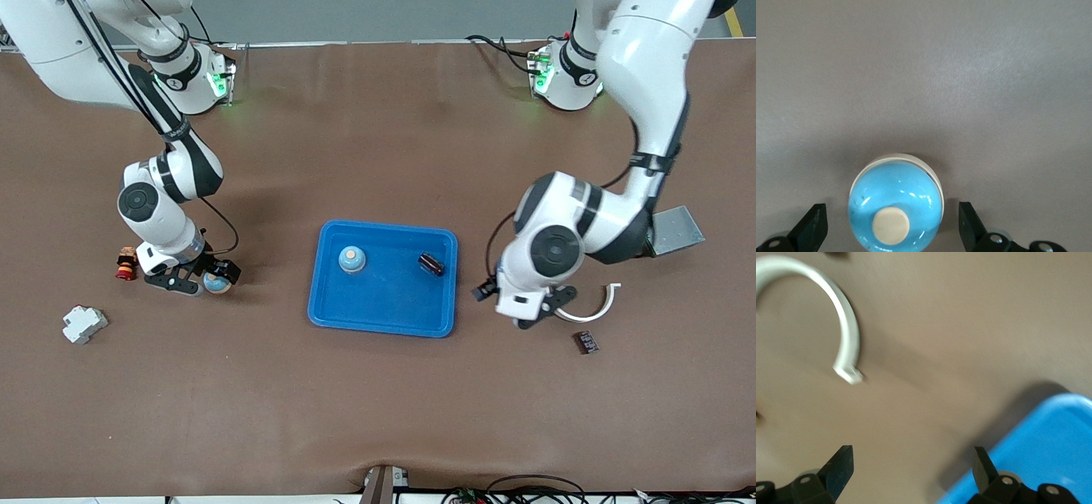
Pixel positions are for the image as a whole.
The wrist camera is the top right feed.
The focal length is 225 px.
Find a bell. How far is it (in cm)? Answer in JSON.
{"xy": [895, 214], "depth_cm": 12.1}
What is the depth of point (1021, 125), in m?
0.153
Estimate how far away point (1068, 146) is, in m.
0.151
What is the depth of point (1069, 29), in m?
0.148
